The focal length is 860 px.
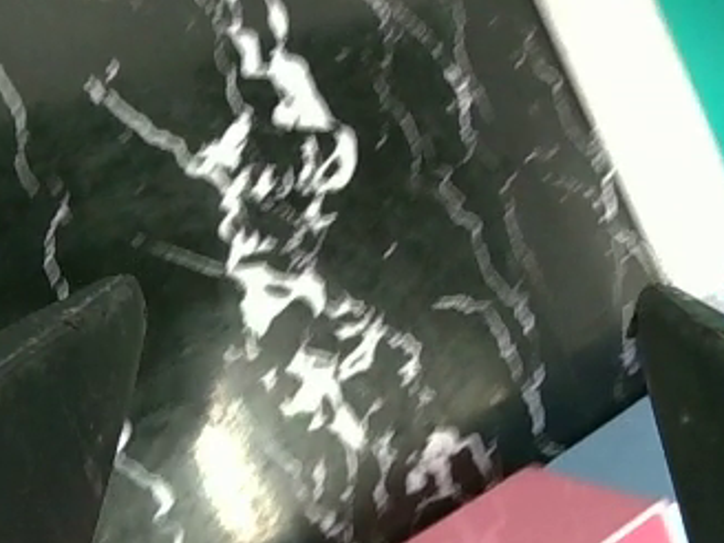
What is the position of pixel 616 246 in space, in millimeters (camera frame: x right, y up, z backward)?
(103, 10, -344)

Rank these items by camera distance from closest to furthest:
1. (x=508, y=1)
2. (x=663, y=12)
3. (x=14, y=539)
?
(x=14, y=539), (x=508, y=1), (x=663, y=12)

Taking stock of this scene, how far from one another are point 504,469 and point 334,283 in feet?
0.309

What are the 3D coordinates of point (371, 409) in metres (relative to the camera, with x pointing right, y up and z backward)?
(0.004, -0.047, -0.299)

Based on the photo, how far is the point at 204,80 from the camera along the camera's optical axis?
0.282m

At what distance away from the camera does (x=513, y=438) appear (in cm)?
32.1

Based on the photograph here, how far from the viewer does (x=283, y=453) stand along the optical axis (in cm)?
28.7

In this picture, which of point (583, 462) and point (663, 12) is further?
point (663, 12)

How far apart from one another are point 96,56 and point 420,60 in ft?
0.376

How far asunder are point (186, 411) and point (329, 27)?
139mm

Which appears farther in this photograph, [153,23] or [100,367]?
[153,23]

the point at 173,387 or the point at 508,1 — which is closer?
the point at 173,387

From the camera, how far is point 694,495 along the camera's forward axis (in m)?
0.127

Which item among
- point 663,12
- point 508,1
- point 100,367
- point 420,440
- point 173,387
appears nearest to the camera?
point 100,367

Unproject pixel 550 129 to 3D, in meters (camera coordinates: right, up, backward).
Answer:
(0.075, 0.056, -0.335)

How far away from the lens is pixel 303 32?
0.296m

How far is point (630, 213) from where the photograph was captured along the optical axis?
348 mm

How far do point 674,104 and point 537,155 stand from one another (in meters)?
0.067

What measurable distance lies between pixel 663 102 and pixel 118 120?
0.704ft

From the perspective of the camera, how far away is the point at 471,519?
0.295 metres

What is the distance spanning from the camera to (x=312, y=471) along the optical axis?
29.0 cm

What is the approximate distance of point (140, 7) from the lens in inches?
10.81

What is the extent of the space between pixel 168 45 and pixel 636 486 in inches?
8.10
